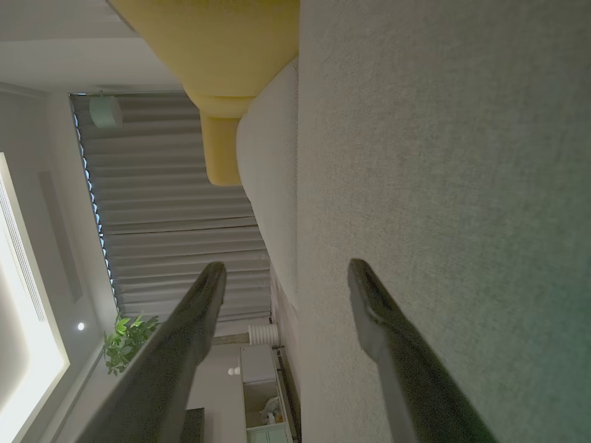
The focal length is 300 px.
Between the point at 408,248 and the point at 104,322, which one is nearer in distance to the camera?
the point at 408,248

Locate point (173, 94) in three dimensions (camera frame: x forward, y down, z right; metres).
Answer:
(3.297, -1.357, -1.302)

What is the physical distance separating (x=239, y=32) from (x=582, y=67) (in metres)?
0.60

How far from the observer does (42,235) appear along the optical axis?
285.9 cm

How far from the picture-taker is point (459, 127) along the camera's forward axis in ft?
0.40

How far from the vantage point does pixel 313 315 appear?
1.037 feet

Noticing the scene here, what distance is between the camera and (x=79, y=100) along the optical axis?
3154mm

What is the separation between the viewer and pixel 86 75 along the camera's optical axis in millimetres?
2332

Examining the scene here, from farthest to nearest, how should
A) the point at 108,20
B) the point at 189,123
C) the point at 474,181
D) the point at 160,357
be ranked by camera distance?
the point at 189,123 > the point at 108,20 > the point at 474,181 > the point at 160,357

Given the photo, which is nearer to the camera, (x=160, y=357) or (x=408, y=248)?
(x=160, y=357)

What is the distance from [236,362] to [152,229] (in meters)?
1.86

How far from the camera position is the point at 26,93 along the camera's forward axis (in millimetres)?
2662

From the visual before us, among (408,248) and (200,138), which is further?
(200,138)

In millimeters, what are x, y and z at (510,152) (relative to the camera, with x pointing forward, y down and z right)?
(103, -22, 70)

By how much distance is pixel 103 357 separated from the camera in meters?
3.47

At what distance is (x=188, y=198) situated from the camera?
11.780 ft

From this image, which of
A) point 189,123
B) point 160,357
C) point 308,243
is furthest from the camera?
point 189,123

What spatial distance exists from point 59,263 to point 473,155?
3972mm

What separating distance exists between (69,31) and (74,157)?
85.35 inches

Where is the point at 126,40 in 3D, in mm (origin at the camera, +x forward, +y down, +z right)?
(1571, -931, -867)

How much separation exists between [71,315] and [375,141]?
410.8 cm

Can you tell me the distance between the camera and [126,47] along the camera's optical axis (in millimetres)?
1672
